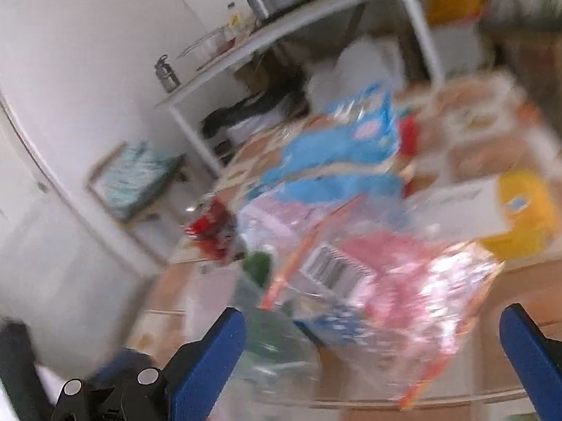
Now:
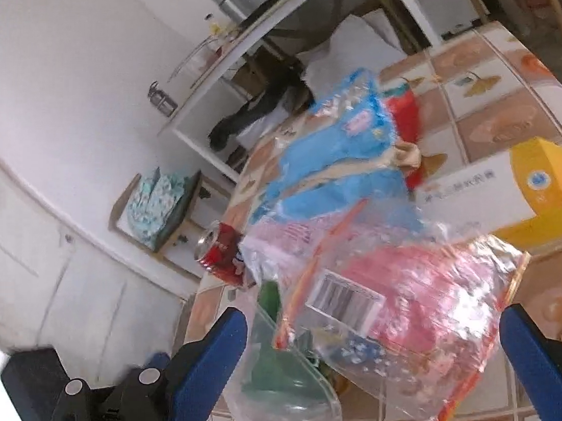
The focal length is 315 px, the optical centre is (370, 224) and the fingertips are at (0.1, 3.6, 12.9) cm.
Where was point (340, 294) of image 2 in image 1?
[333, 266]
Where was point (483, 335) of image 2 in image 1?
[456, 325]
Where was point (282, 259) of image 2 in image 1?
[280, 230]
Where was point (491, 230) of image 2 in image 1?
[471, 238]
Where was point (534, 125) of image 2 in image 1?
[519, 165]
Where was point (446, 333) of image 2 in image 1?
[424, 317]
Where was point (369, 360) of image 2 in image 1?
[351, 328]
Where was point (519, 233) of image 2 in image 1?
[494, 245]
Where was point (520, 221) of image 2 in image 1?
[496, 236]
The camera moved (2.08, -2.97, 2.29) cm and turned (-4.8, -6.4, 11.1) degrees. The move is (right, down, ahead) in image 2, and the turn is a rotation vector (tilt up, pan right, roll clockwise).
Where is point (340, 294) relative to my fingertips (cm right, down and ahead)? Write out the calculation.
In image 1: (333, 266)
Lens distortion: small
Corrected for the turn = (333, 266) rotated by (4.8, 6.4, -11.1) degrees = (374, 242)
Disparity in y = 242 - 294 = -52 px
Pixels from centre = 242 - 224 = 18 px
Depth = (focal length × move down - pixels from centre × move ahead) / disparity = (315 × (-2.97) - 18 × 2.29) / (-52) = (-935.55 - 41.22) / (-52) = -976.77 / (-52) = 18.8 cm
Right of the camera = (x - centre x) × depth / focal length = (340 - 370) × 18.8 / 315 = -1.8 cm
Down from the camera = (y - centre y) × depth / focal length = (294 - 224) × 18.8 / 315 = 4.2 cm
From the fingertips = (right, down, depth) - fingertips = (-1.8, 4.2, 18.8) - (0.1, 3.6, 12.9) = (-1.9, 0.6, 5.9) cm
Is that point where the fingertips would close? no
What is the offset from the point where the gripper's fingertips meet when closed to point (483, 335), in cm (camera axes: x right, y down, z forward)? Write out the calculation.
In image 1: (456, 325)
Lens distortion: too large to triangulate
Depth ≈ 17.2 cm
Right of the camera ≈ 6.8 cm
Down from the camera ≈ 6.7 cm
From the fingertips = (right, down, depth) - fingertips = (6.8, 6.7, 17.2) - (0.1, 3.6, 12.9) = (6.7, 3.1, 4.3) cm
Is that point where the fingertips would close? no
